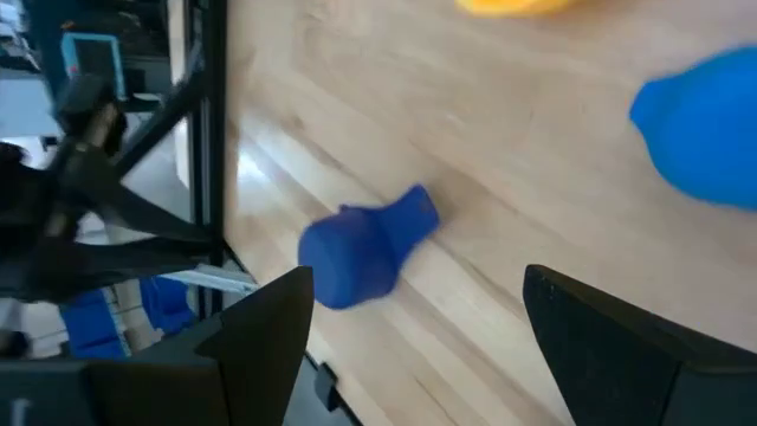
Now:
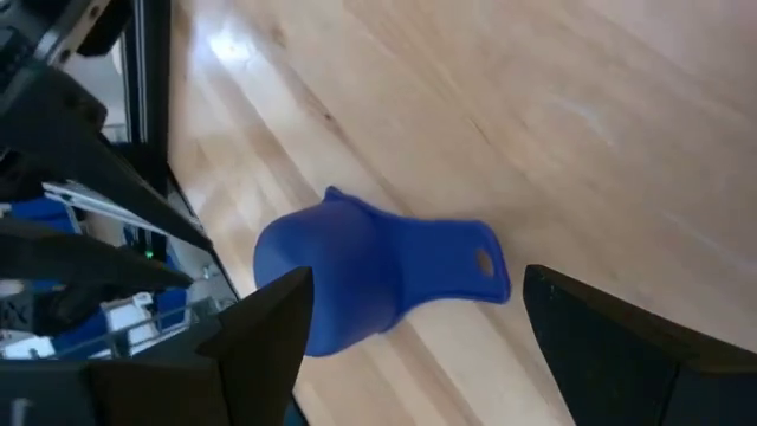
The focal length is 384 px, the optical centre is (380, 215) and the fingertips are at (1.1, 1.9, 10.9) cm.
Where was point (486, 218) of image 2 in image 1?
[423, 186]
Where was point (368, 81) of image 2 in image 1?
[355, 135]
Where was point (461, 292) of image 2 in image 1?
[419, 234]
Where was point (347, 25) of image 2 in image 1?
[339, 107]
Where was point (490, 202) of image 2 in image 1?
[423, 178]
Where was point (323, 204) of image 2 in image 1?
[338, 215]
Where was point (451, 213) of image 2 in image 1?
[404, 189]
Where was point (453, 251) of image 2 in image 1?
[412, 212]
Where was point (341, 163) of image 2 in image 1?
[348, 189]
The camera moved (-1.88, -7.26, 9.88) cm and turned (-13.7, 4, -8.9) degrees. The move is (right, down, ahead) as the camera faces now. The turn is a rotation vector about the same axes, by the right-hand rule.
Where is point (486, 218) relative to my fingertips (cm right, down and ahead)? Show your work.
Same point in image 1: (423, 186)
Lens distortion: small
Without the rotation = (423, 186) rotated by (13.7, -4, 8.9) degrees = (409, 96)
Disparity in y = 96 - 218 = -122 px
Pixels from centre = 96 - 215 = -119 px
Depth = (focal length * move down - pixels from centre * move ahead) / disparity = (384 * (-7.26) - (-119) * 9.88) / (-122) = (-2787.84 - (-1175.72)) / (-122) = -1612.12 / (-122) = 13.2 cm
Right of the camera = (x - centre x) * depth / focal length = (486 - 380) * 13.2 / 384 = 3.6 cm
Down from the camera = (y - centre y) * depth / focal length = (218 - 215) * 13.2 / 384 = 0.1 cm
From the fingertips = (right, down, depth) - fingertips = (3.6, 0.1, 13.2) - (1.1, 1.9, 10.9) = (2.5, -1.8, 2.3) cm
Between the fingers? no
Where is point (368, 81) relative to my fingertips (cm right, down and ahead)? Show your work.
Same point in image 1: (355, 135)
Lens distortion: small
Without the rotation = (355, 135) rotated by (13.7, -4, 8.9) degrees = (346, 26)
Disparity in y = 26 - 81 = -55 px
Pixels from centre = 26 - 215 = -189 px
Depth = (focal length * move down - pixels from centre * move ahead) / disparity = (384 * (-7.26) - (-189) * 9.88) / (-55) = (-2787.84 - (-1867.32)) / (-55) = -920.52 / (-55) = 16.7 cm
Right of the camera = (x - centre x) * depth / focal length = (368 - 380) * 16.7 / 384 = -0.5 cm
Down from the camera = (y - centre y) * depth / focal length = (81 - 215) * 16.7 / 384 = -5.8 cm
From the fingertips = (right, down, depth) - fingertips = (-0.5, -5.8, 16.7) - (1.1, 1.9, 10.9) = (-1.6, -7.7, 5.8) cm
Between the fingers? no
